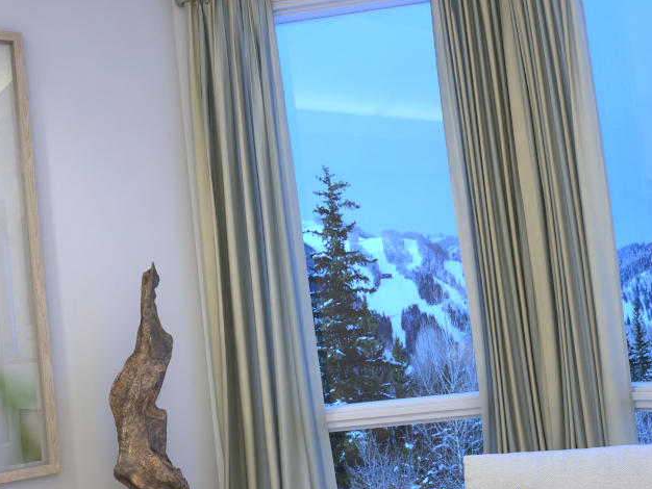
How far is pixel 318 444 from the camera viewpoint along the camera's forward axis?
3247mm

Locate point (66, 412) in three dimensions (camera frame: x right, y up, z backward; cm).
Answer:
(-86, -56, -307)

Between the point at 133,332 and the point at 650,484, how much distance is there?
1.79 m

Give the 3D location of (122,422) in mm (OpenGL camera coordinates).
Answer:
(-657, -577, -2986)

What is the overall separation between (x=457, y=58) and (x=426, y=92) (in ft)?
0.63

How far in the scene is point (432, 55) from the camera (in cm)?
342

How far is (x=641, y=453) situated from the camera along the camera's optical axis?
239cm

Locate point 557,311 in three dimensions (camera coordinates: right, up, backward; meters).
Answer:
(0.78, -0.23, -3.08)

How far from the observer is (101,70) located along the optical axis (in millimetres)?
3317

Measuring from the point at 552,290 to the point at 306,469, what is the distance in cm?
107

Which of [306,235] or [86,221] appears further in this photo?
[306,235]

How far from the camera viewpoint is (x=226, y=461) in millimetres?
3259

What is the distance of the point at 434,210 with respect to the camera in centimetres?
337

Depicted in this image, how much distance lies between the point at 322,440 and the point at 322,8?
1580mm

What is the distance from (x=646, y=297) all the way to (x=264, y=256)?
52.4 inches

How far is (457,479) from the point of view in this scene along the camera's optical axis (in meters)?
3.23

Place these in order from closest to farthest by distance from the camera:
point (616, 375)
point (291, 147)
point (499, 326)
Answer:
point (616, 375), point (499, 326), point (291, 147)

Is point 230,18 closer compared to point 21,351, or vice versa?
point 21,351

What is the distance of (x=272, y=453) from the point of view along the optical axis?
3.21 m

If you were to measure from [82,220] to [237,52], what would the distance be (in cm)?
82

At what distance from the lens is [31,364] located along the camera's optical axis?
9.92 feet

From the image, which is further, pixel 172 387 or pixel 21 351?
pixel 172 387

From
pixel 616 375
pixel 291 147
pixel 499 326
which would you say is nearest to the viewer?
pixel 616 375
